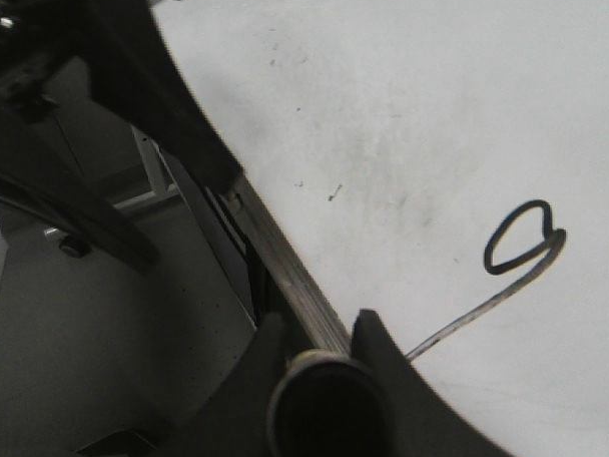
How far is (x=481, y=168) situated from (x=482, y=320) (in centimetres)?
7.0

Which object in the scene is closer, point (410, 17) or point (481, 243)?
point (481, 243)

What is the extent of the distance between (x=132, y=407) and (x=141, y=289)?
270 millimetres

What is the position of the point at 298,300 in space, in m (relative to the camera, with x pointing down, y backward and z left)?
(0.040, -0.277, 0.003)

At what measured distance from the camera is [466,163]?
236 mm

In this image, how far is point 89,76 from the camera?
20.0cm

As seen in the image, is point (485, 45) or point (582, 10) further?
point (485, 45)

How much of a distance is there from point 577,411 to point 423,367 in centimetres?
6.7

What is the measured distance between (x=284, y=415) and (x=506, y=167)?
186 mm

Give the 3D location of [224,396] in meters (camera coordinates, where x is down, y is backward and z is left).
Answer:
(0.027, -0.079, 0.013)

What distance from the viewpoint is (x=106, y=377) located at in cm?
116.9

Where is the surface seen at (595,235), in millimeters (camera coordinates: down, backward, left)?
(3, -201, -119)

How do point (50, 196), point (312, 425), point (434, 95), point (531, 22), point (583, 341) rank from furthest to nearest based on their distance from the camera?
1. point (434, 95)
2. point (531, 22)
3. point (583, 341)
4. point (50, 196)
5. point (312, 425)

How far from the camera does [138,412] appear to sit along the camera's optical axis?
3.641ft

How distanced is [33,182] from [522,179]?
0.193 m

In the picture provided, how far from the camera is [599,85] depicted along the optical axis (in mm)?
204

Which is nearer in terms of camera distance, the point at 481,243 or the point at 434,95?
the point at 481,243

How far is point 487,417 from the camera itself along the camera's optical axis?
0.728 ft

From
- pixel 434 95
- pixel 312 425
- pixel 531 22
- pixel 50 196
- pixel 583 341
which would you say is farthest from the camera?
pixel 434 95

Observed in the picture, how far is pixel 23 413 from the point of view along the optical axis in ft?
3.969

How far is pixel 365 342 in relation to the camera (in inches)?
3.75

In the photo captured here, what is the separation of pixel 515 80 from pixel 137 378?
3.645ft

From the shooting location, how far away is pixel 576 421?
20.0 cm
